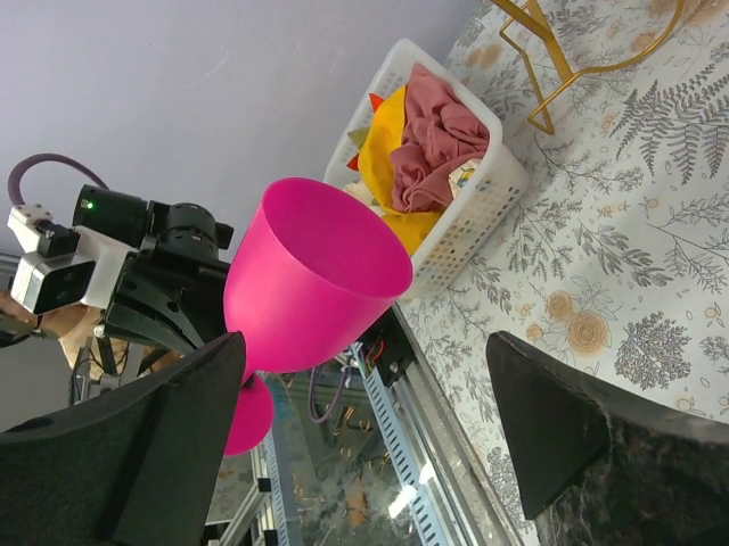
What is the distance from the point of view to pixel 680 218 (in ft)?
1.195

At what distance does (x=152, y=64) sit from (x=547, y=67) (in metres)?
0.564

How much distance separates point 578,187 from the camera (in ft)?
1.494

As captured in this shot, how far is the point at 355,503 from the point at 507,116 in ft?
1.895

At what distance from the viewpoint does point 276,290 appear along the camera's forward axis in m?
0.197

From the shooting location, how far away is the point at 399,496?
1.876 ft

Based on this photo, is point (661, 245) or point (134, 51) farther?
point (134, 51)

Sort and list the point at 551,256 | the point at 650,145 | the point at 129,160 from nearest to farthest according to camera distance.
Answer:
the point at 650,145, the point at 551,256, the point at 129,160

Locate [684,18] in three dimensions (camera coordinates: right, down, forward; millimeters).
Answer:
(288, -237, 403)

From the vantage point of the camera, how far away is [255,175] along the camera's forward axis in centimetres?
82.0

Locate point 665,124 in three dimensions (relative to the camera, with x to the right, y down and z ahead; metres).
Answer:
(0.265, -0.137, 0.393)

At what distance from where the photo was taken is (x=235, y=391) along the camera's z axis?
13.4cm

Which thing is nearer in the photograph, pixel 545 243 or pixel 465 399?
pixel 545 243

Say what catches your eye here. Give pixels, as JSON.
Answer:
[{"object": "glass", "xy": [313, 286]}]

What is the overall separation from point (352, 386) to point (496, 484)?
32.1cm

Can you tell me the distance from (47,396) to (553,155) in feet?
7.553

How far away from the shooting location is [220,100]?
2.379 ft

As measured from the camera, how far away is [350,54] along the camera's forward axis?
0.736m
